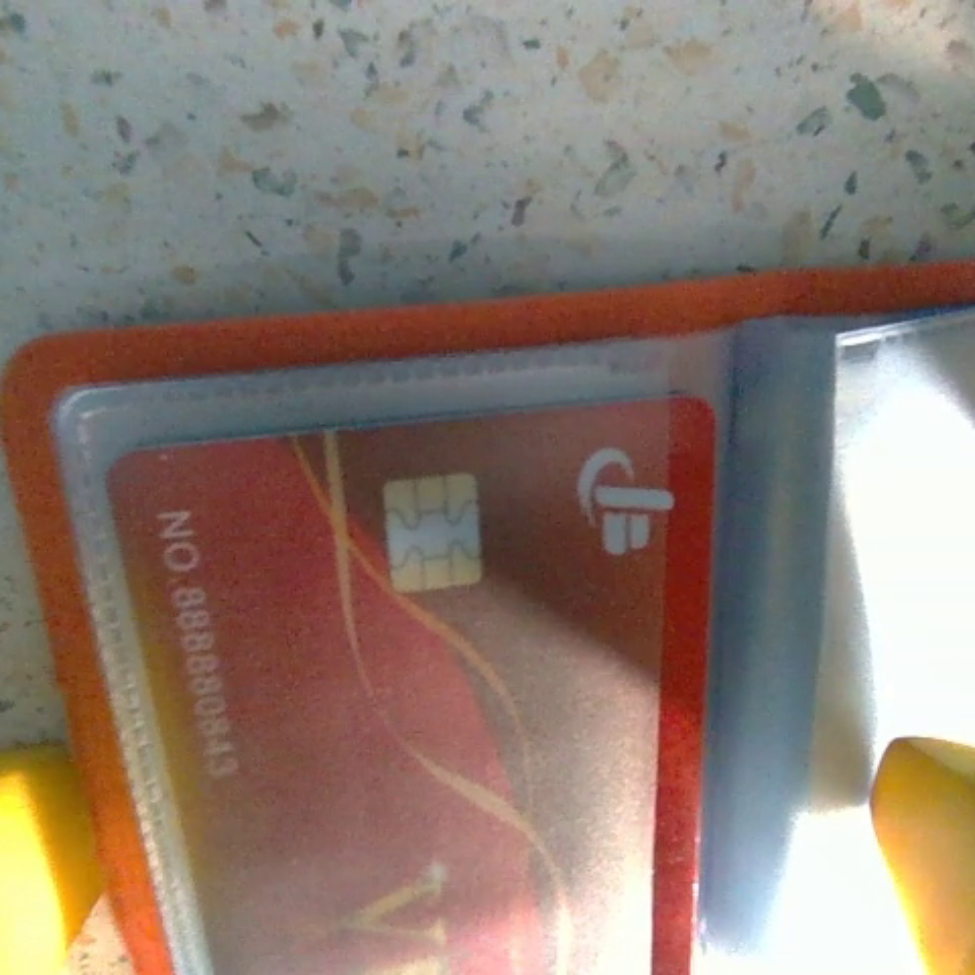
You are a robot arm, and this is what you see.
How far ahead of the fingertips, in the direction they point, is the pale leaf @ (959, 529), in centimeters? 0.8 centimeters
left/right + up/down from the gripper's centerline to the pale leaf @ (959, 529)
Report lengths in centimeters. 5.2 centimeters to the right and 2.9 centimeters up
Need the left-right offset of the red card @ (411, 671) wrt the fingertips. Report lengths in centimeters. 0.7 centimeters to the left
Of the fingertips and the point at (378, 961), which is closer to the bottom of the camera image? the point at (378, 961)
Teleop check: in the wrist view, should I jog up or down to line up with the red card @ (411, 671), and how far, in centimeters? 2.1 centimeters up
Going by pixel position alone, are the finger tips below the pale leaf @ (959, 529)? yes
